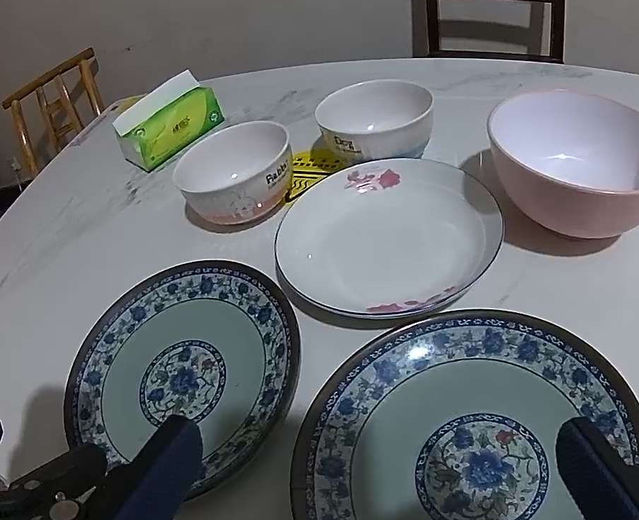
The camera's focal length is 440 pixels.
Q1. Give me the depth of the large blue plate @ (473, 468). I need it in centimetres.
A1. 20.3 centimetres.

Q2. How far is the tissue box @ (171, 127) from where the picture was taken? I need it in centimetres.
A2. 53.7 centimetres.

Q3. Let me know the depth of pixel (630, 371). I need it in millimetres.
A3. 216 millimetres.

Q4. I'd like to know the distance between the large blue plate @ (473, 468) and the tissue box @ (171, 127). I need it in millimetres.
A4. 522 millimetres.

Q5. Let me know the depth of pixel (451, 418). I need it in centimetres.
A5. 22.7 centimetres.

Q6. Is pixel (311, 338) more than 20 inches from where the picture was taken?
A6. No.

